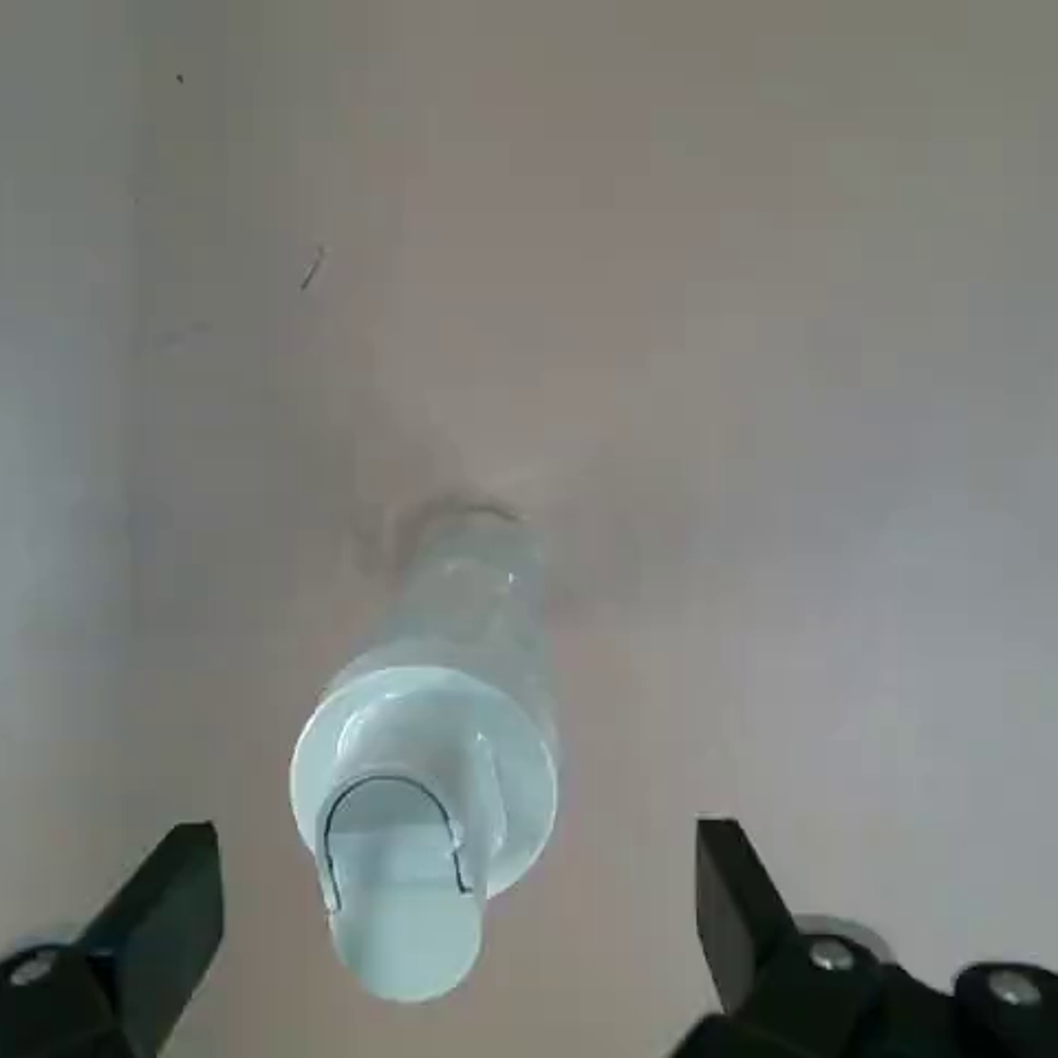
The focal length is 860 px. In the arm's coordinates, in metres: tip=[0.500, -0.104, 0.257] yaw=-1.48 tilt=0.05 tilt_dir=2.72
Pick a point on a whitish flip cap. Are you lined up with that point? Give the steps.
Whitish flip cap: at (406, 829)
Going straight down, the gripper lands at: (467, 815)
Error right in the image ≈ -0.011 m
Error up in the image ≈ -0.001 m
Image right, in the arm's axes = (cos(yaw), sin(yaw)) = (cos(-1.48), sin(-1.48)) = (0.091, -0.996)
Image up, in the arm's axes = (-sin(yaw), cos(yaw)) = (0.996, 0.091)
Move = error right * image right + error up * image up = -0.011 * (0.091, -0.996) + (-0.001) * (0.996, 0.091) = (-0.002, 0.011) m
Target = tip + move = (0.500, -0.104) + (-0.002, 0.011) = (0.498, -0.093) m
Distance to move = sqrt((-0.002)^2 + 0.011^2) = 0.011 m
Lined up (within 0.02 m)? 0.011 < 0.02, so yes
